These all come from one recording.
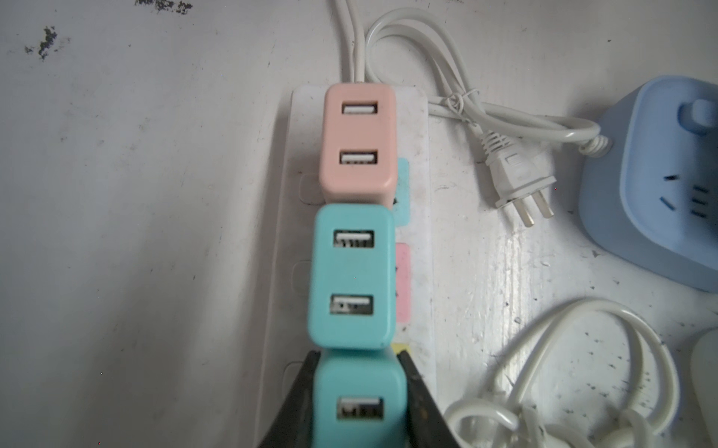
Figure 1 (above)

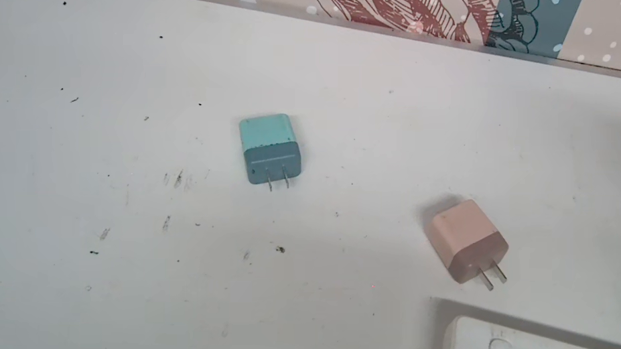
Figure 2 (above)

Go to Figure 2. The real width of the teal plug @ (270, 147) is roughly 41 millimetres.
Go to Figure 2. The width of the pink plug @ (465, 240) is 46 millimetres.
